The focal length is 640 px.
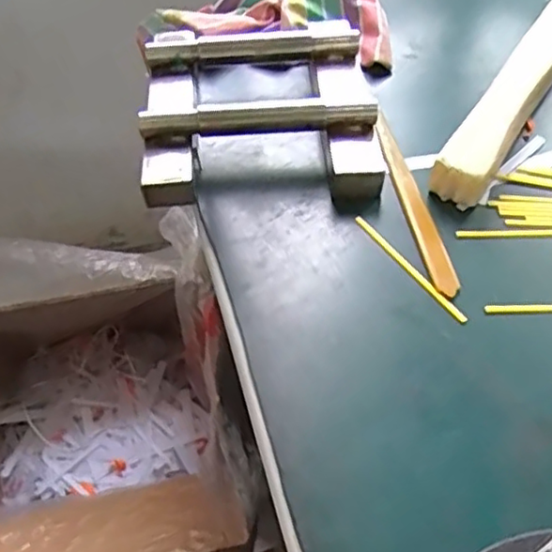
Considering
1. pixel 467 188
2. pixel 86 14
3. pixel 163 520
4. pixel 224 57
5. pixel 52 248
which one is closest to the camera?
pixel 467 188

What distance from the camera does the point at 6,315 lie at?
2.715 feet

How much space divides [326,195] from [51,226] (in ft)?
3.125

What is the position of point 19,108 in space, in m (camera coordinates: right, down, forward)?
(-0.442, -0.288, 1.107)

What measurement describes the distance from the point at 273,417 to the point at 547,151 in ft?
1.035

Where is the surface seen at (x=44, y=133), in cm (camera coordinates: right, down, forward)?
(-42.2, -25.9, 117.1)

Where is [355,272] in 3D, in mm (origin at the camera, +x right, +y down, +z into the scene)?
(54, -2, 441)

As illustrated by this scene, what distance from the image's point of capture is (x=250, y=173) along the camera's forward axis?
512mm

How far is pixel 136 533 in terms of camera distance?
717 mm

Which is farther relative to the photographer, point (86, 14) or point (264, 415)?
point (86, 14)

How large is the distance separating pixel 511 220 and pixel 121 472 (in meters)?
0.663

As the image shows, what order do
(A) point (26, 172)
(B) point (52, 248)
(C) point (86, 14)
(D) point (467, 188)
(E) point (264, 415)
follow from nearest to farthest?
(E) point (264, 415)
(D) point (467, 188)
(B) point (52, 248)
(C) point (86, 14)
(A) point (26, 172)

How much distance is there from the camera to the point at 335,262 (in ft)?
1.469

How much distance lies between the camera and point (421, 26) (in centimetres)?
64.6

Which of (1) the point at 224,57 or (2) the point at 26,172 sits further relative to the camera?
(2) the point at 26,172

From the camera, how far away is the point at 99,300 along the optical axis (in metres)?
0.867

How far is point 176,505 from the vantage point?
29.42 inches

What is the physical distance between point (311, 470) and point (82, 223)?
107.2cm

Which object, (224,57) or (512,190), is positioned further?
(224,57)

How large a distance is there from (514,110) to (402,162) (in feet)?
0.317

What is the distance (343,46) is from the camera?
548mm

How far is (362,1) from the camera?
0.599 m

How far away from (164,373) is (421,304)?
657mm
